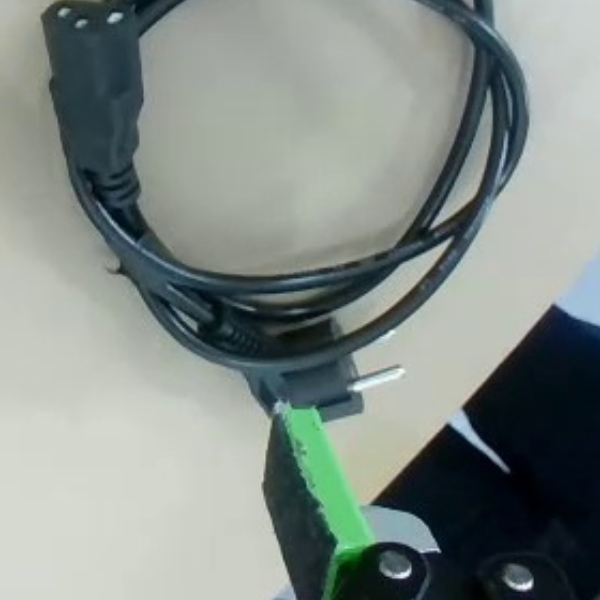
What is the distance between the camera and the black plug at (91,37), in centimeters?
17.7 centimeters

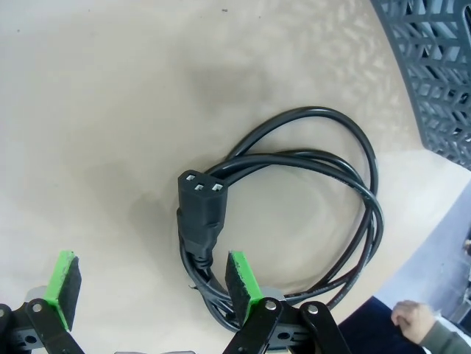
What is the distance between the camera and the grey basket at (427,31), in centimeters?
11.8 centimeters

